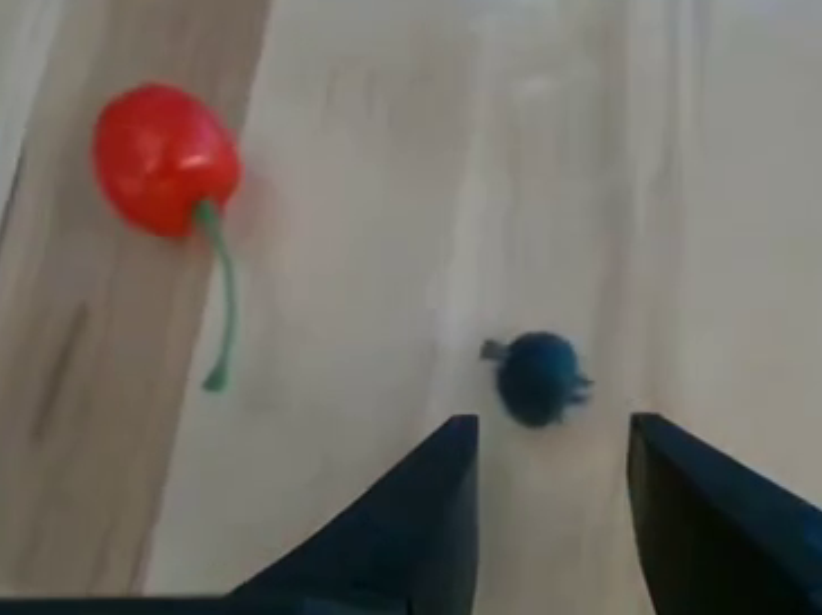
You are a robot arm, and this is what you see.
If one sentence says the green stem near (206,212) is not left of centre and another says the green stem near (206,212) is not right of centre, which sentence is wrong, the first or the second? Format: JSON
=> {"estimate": "the first"}
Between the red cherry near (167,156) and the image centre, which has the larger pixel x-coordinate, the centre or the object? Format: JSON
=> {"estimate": "the centre"}
